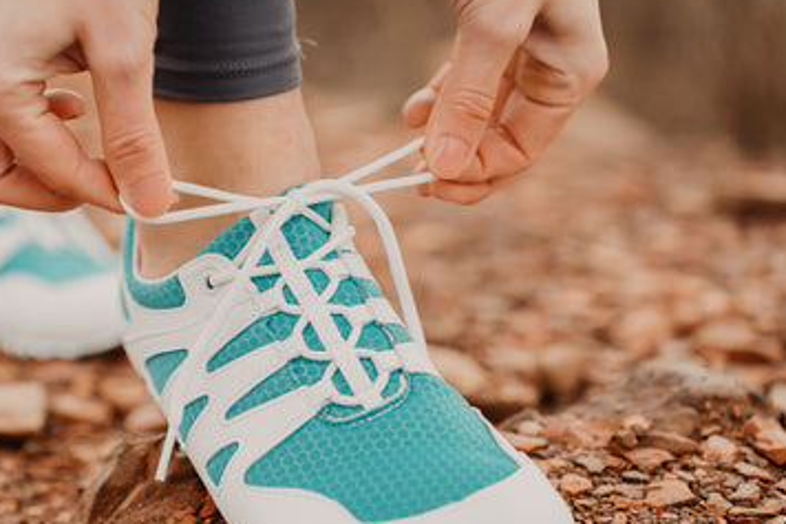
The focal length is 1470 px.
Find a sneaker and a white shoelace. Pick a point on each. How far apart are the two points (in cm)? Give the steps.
Sneaker: pixel (338, 421), depth ≈ 47.2 cm
White shoelace: pixel (263, 246), depth ≈ 48.7 cm
Offset across the image ≈ 6.2 cm
Depth offset = 48.7 - 47.2 = 1.5 cm
Total distance = √(offset across the image² + depth offset²) = √(6.2² + 1.5²) = 6.4 cm
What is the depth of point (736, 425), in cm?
54.5
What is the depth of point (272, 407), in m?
0.481
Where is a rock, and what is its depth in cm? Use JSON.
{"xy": [3, 412], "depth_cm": 66.7}
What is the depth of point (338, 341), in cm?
48.2
